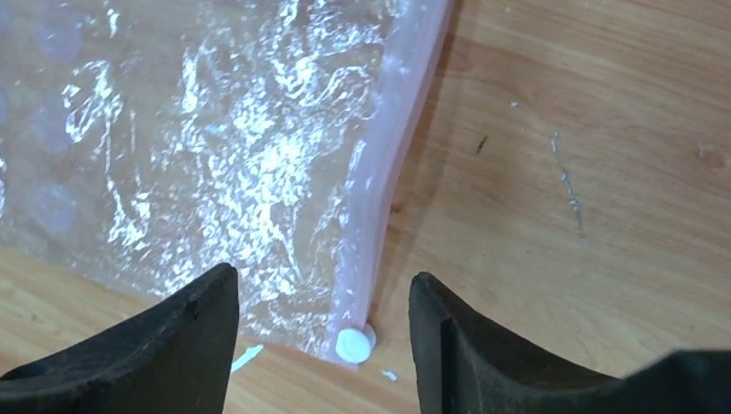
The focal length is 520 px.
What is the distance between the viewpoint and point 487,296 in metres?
0.199

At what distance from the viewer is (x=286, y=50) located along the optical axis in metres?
0.193

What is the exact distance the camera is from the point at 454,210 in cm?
19.3

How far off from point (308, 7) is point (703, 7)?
12.6cm

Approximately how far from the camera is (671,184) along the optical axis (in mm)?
174

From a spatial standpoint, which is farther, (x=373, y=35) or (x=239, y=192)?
(x=239, y=192)

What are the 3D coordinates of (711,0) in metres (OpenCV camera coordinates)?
(0.103, -0.062, 0.159)

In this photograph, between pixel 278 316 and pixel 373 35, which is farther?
pixel 278 316

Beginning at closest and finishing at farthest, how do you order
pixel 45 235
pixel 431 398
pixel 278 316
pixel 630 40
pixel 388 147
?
pixel 431 398
pixel 630 40
pixel 388 147
pixel 278 316
pixel 45 235

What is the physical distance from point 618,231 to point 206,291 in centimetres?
14.0

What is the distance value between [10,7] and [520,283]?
0.789 ft

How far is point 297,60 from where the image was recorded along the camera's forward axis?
19.3cm

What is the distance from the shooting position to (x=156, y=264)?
0.232 metres

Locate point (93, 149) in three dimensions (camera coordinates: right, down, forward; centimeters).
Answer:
(-12.1, -2.6, 22.4)

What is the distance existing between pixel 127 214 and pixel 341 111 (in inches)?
4.38

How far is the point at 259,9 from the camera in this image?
0.191 meters

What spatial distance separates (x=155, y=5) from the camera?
20.0 centimetres

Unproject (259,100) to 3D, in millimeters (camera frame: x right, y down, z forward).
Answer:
(-41, -41, 200)

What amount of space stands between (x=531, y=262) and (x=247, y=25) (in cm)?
13.7

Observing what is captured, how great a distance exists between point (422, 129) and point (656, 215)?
84 millimetres

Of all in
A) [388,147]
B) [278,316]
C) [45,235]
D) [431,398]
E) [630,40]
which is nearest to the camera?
[431,398]

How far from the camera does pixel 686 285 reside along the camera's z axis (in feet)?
0.594

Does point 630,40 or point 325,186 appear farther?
point 325,186
